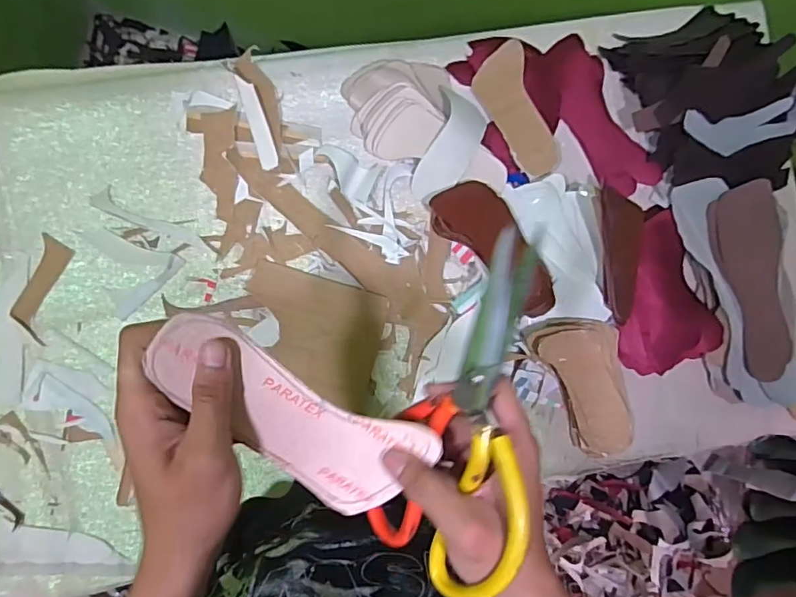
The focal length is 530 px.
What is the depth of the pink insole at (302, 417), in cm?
29.7
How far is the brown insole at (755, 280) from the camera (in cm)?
70.3
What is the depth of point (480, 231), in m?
0.671
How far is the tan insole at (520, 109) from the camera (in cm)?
68.9
